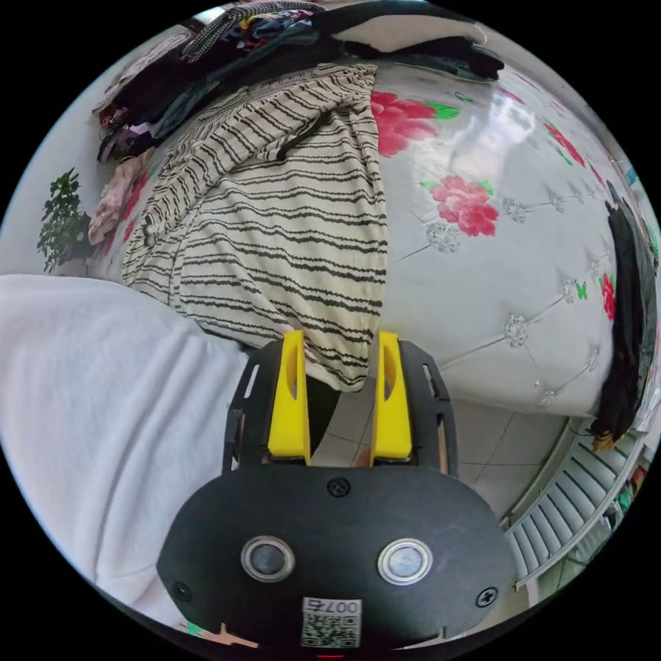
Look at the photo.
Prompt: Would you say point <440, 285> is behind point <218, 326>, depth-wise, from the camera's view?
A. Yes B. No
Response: B

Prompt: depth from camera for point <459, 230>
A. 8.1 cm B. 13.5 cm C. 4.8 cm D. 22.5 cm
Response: D

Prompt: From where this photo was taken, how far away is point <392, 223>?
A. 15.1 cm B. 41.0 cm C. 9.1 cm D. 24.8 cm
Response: D

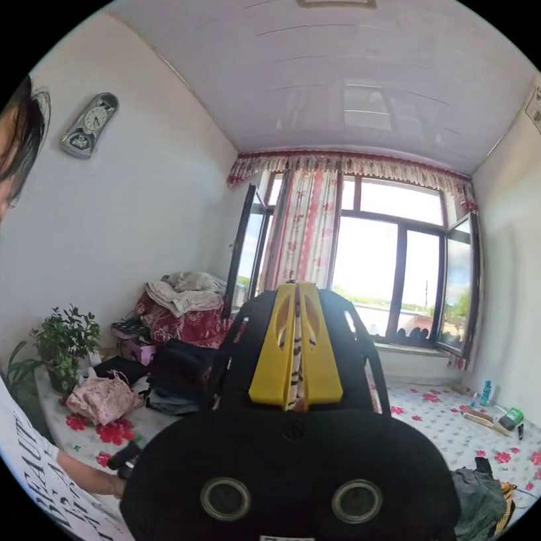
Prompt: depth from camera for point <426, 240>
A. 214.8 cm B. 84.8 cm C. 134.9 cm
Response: A

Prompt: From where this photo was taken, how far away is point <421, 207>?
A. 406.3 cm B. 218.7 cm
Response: B

